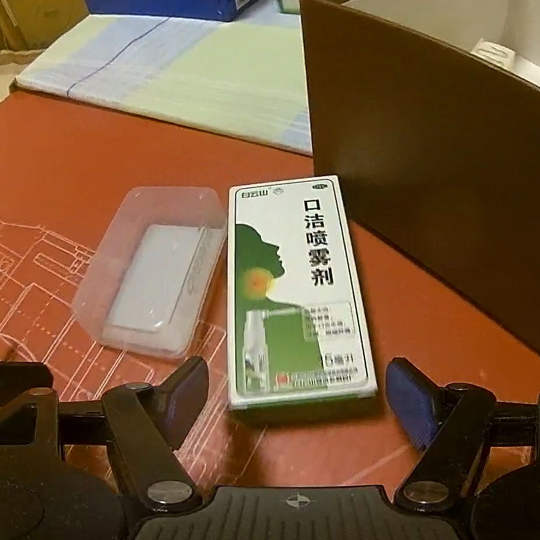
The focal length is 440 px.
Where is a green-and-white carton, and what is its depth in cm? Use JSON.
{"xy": [299, 290], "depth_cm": 18.0}
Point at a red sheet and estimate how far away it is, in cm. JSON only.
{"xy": [65, 161], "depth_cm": 29.2}
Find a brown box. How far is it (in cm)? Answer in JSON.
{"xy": [504, 208], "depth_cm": 14.7}
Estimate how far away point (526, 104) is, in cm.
11.1
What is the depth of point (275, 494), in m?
0.058
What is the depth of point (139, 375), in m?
0.194
